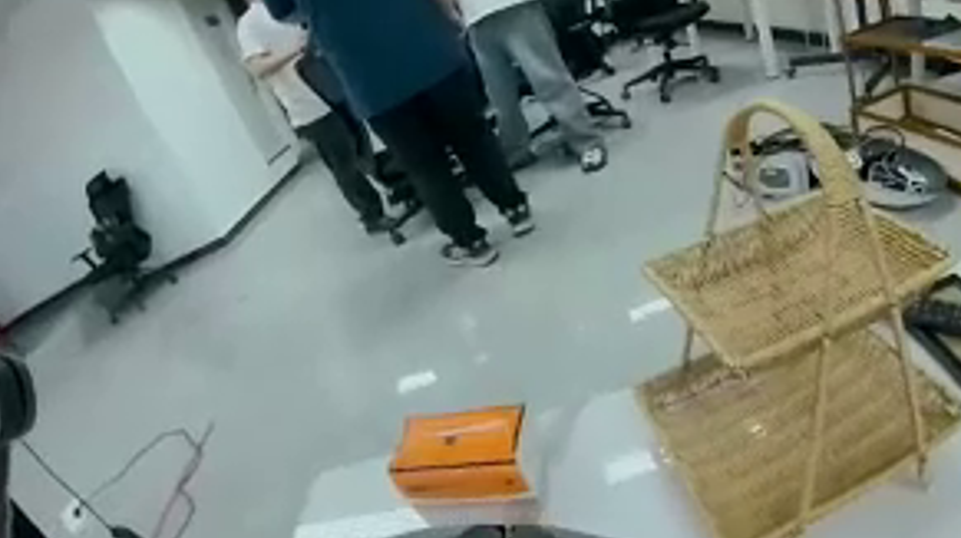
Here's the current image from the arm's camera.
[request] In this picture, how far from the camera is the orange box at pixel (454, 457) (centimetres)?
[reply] about 51 cm
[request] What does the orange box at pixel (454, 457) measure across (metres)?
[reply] about 0.09 m
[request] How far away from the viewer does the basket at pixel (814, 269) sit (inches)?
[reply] about 15 in
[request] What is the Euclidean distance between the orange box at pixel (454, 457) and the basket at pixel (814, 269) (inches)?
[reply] about 15 in
